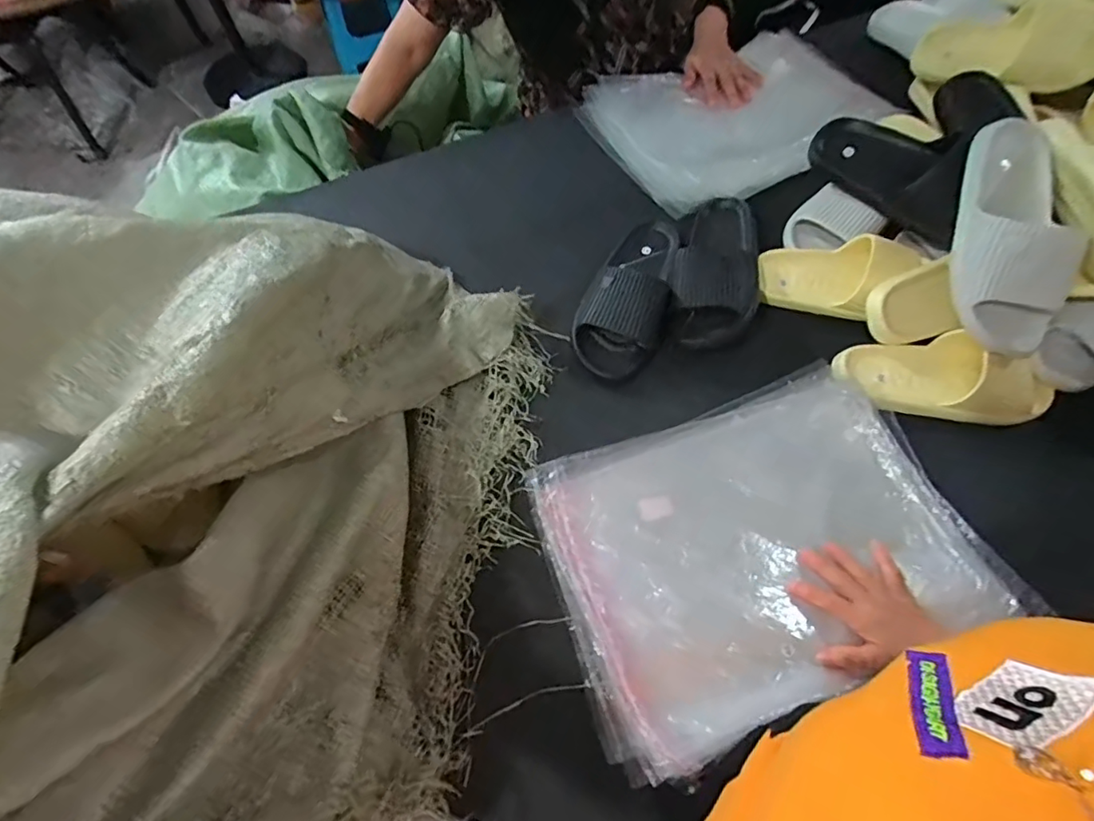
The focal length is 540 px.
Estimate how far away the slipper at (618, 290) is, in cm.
73.6
